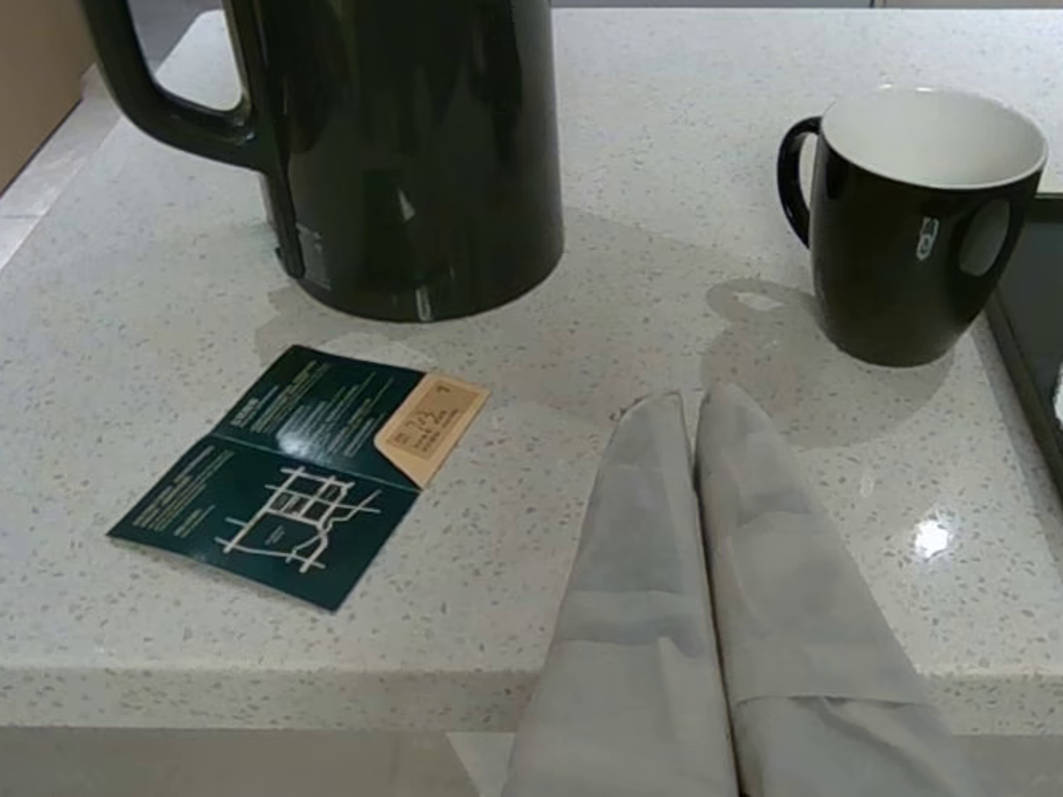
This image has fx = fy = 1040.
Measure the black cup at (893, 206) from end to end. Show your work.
Actual size ≈ 12.1 cm
Edge pixels: (839, 349), (939, 88)
Size in pixels = √((939 - 839)² + (349 - 88)²) = 280 px
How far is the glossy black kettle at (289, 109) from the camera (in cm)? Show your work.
Actual size ≈ 18.3 cm
Edge pixels: (121, 109), (555, 109)
Size in pixels = 555 - 121 = 434 px
Depth = focal length × actual size / size in pixels = 1040 × 18.3 / 434 = 43.9 cm
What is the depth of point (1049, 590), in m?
0.375
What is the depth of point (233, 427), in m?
0.433
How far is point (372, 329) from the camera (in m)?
0.486
